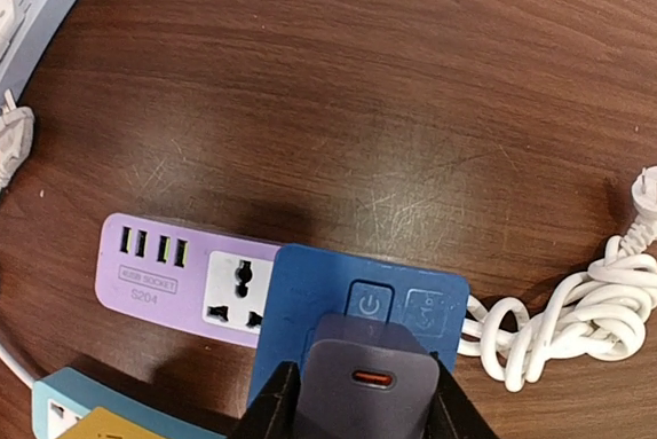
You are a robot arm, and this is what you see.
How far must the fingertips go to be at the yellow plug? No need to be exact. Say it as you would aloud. fourteen centimetres
